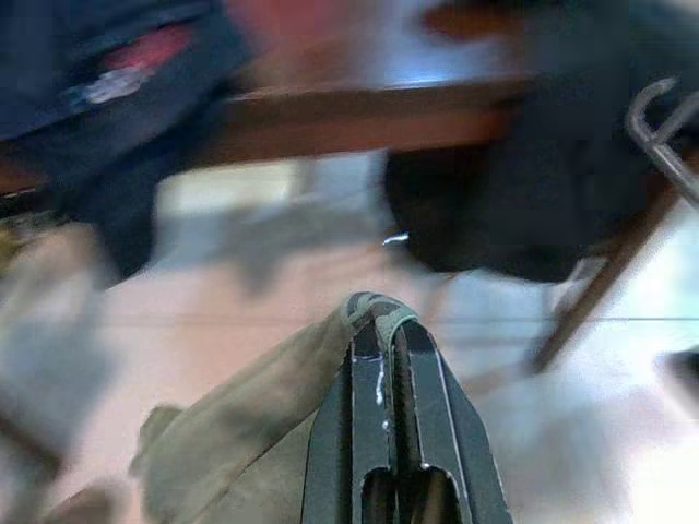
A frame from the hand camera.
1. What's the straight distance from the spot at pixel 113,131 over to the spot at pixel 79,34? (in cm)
~5.5 centimeters
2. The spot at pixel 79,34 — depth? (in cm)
~23.7 centimeters
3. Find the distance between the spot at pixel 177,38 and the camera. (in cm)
~26.8 centimeters
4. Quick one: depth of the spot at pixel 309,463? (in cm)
~7.0 centimeters
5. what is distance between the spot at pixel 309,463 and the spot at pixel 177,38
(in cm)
~28.1 centimeters
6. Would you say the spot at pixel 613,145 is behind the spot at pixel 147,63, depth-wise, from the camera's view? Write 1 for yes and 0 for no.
1
